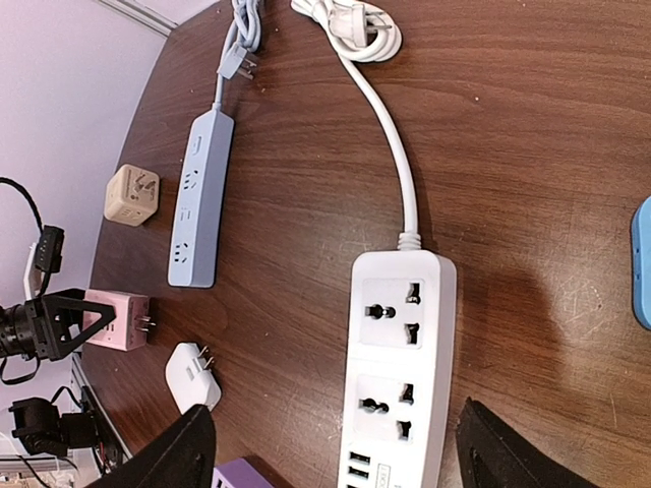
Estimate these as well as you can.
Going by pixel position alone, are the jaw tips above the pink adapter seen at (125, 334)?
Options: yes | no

no

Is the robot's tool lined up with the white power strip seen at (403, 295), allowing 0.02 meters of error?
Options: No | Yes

No

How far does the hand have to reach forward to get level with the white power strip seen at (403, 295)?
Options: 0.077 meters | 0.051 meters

0.077 meters

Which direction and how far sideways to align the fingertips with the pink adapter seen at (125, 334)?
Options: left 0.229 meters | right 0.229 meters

left 0.229 meters

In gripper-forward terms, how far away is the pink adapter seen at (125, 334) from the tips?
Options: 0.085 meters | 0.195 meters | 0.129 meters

0.195 meters

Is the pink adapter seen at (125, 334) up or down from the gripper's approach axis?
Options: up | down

down

